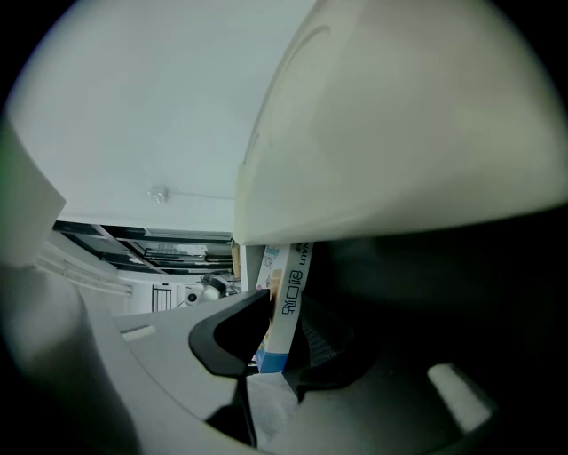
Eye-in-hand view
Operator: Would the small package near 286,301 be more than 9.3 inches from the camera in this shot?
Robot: No.
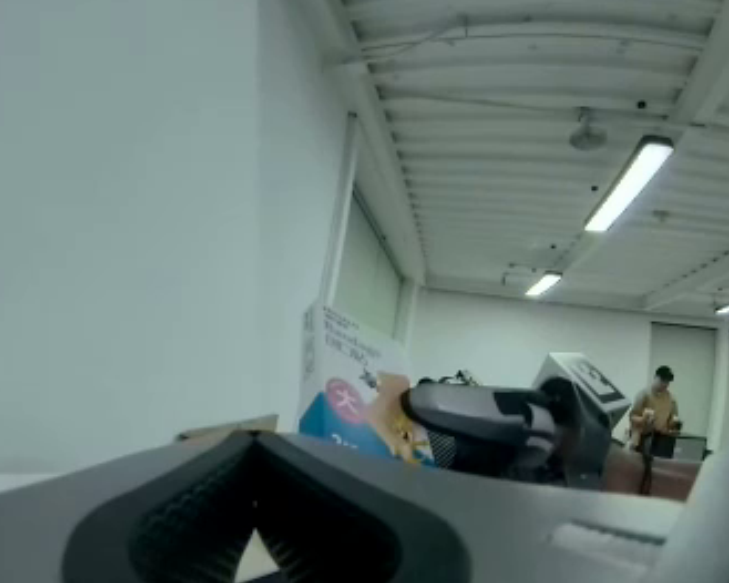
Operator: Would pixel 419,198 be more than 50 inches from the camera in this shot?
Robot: Yes.
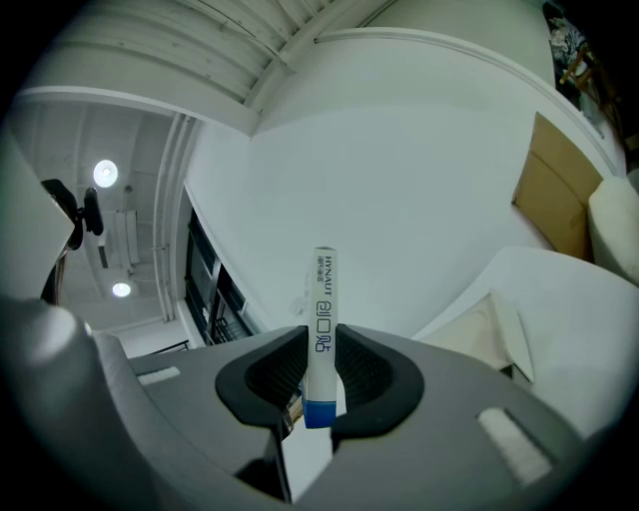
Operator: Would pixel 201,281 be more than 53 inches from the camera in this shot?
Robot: Yes.
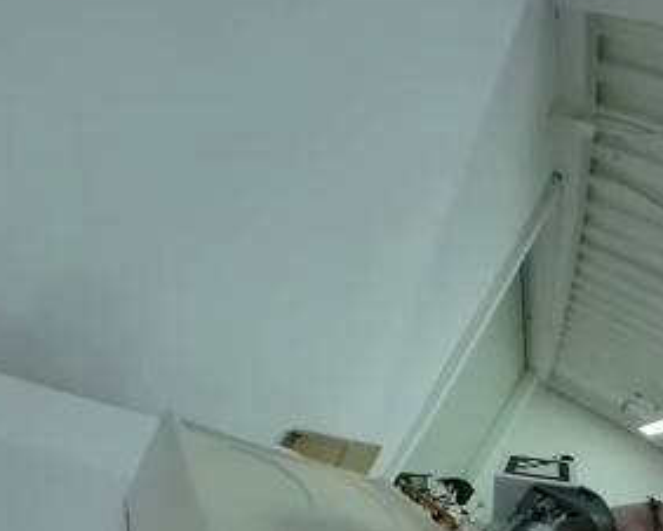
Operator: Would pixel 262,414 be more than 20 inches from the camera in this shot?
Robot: Yes.
